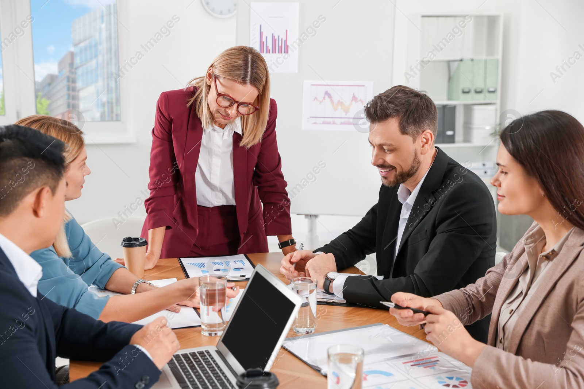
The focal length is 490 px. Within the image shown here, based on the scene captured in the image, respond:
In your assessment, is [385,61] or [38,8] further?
[38,8]

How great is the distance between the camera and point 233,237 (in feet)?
7.13

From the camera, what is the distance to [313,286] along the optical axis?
136 centimetres

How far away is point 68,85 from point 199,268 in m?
2.60

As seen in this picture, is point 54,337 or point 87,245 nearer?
point 54,337

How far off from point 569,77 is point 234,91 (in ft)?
11.5

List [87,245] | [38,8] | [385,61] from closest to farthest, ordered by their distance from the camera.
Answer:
[87,245] < [385,61] < [38,8]

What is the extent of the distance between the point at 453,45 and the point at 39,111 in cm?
338

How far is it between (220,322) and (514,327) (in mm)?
729

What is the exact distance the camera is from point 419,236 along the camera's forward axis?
69.2 inches

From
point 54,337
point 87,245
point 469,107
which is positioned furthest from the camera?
point 469,107

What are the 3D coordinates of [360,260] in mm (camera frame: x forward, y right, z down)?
(2068, 288, 279)

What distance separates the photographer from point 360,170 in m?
3.22

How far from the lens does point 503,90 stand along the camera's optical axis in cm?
433

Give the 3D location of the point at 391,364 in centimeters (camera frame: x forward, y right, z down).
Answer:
(113, 23, 39)

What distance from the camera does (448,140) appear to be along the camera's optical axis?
4277 mm

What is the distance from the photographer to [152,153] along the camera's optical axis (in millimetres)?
2119

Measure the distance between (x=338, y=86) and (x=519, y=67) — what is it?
1.95 meters

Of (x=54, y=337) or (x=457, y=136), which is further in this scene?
(x=457, y=136)

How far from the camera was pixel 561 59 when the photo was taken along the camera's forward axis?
4160mm

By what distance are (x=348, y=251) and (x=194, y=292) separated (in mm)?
820

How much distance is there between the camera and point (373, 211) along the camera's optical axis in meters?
2.15

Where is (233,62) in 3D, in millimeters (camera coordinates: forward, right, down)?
(1887, -227, -511)
